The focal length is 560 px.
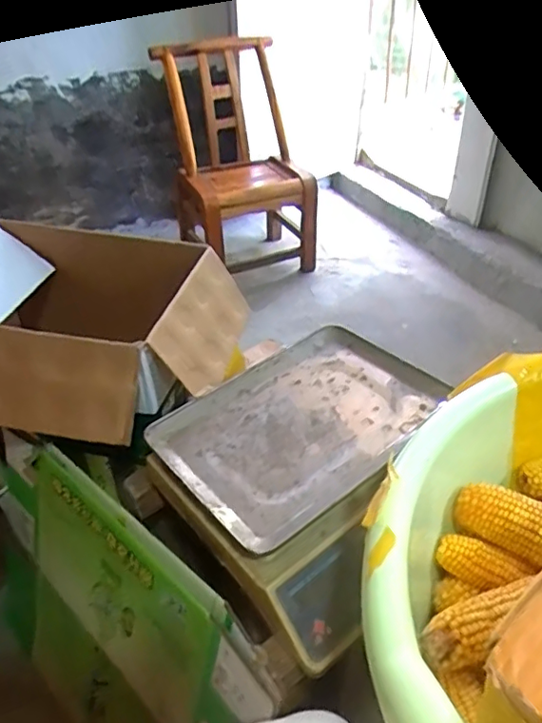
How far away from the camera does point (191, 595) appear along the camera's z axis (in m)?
0.603

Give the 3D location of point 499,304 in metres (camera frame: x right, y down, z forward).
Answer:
(0.707, -0.175, 1.730)

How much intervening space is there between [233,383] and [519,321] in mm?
1242

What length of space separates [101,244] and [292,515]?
56.4cm

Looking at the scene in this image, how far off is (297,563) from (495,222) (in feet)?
4.989

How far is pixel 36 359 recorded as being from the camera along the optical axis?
0.683 meters

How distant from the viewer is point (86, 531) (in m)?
0.733

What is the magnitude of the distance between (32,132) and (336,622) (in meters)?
1.570

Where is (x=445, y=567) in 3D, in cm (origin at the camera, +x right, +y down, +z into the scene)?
(16.5, 19.4, 52.8)

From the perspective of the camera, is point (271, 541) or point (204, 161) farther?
point (204, 161)

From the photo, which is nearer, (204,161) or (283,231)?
(204,161)

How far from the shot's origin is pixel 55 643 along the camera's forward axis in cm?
92.7

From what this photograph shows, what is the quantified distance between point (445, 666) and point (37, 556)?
25.05 inches

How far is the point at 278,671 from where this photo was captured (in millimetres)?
541

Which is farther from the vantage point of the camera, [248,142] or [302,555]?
[248,142]

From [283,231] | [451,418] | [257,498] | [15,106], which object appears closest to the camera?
[451,418]

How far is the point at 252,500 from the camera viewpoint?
0.594 m

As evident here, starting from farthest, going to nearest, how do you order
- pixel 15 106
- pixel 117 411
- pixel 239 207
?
1. pixel 239 207
2. pixel 15 106
3. pixel 117 411

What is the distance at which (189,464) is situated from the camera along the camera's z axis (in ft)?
2.120

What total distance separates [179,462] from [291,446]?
0.131 m

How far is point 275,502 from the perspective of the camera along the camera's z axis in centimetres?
59.0

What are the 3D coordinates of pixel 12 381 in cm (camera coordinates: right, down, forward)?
(-31.7, 2.5, 68.7)

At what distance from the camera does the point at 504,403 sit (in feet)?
1.833
